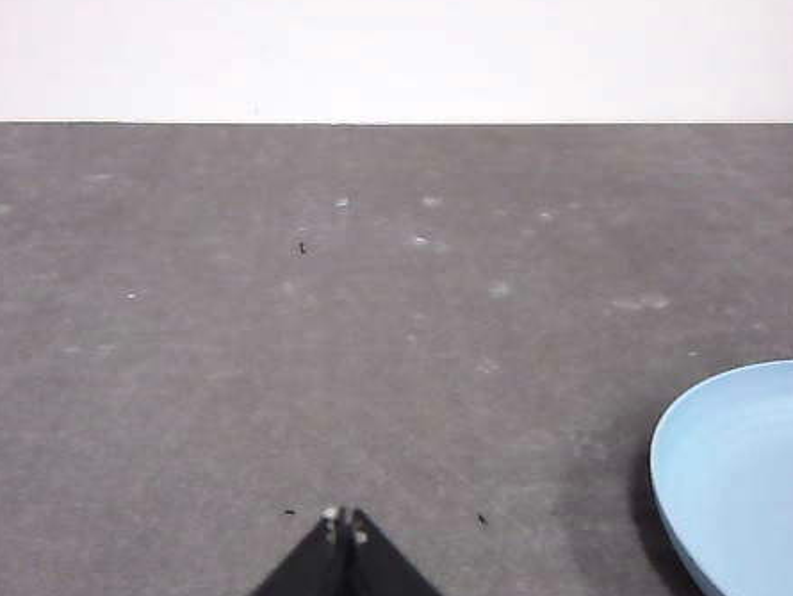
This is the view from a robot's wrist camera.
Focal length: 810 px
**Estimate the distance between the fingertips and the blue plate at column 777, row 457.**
About 26.3 cm.

